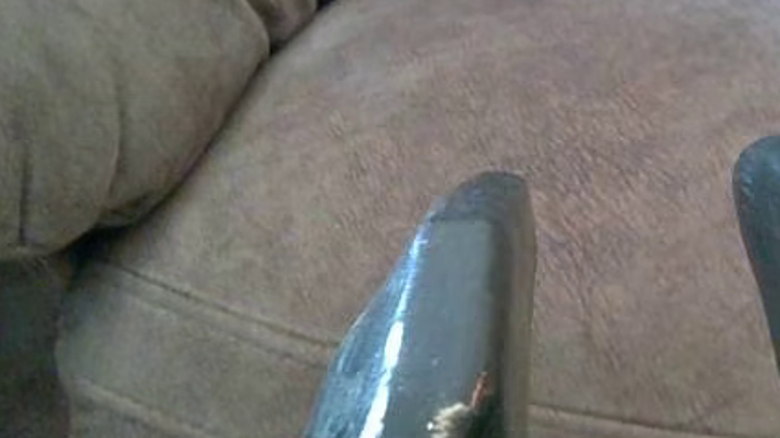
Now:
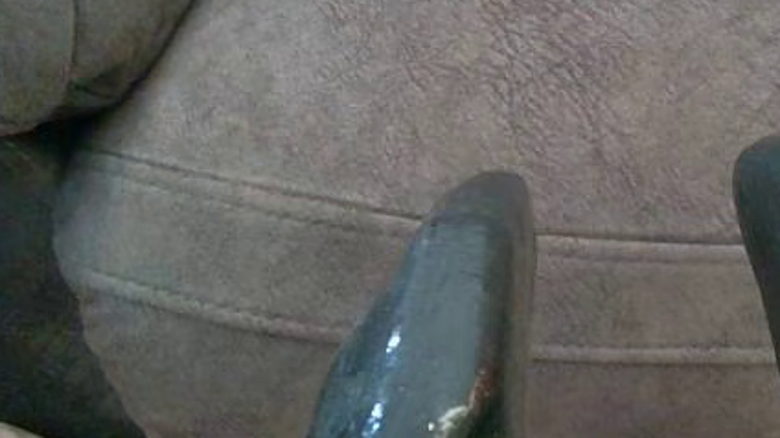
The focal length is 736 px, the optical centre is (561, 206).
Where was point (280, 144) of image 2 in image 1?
[291, 286]
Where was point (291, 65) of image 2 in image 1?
[311, 209]
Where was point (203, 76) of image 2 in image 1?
[226, 207]
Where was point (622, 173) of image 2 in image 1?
[607, 356]
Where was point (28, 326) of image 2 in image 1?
[10, 415]
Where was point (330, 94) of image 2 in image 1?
[344, 243]
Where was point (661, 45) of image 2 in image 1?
[657, 238]
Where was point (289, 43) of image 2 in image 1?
[312, 186]
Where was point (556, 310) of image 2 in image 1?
out of view
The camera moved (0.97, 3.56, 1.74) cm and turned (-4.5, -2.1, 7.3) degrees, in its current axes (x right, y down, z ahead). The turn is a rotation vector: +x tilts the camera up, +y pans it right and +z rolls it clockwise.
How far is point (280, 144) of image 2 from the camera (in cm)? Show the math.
In image 1: (291, 286)
Lens distortion: small
Without the rotation = (291, 286) rotated by (4.5, 2.1, -7.3) degrees = (331, 259)
Shift in y = 259 - 144 = 115 px
Pixels from centre = 259 - 206 = 53 px
Depth = (focal length × move down - pixels from centre × move ahead) / shift = (736 × 3.56 - 53 × 1.74) / 115 = (2620.16 - 92.22) / 115 = 2527.94 / 115 = 22.0 cm
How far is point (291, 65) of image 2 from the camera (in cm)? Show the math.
In image 1: (311, 209)
Lens distortion: small
Without the rotation = (311, 209) rotated by (4.5, 2.1, -7.3) degrees = (339, 181)
Shift in y = 181 - 65 = 116 px
Pixels from centre = 181 - 206 = -25 px
Depth = (focal length × move down - pixels from centre × move ahead) / shift = (736 × 3.56 - (-25) × 1.74) / 116 = (2620.16 - (-43.5)) / 116 = 2663.66 / 116 = 23.0 cm
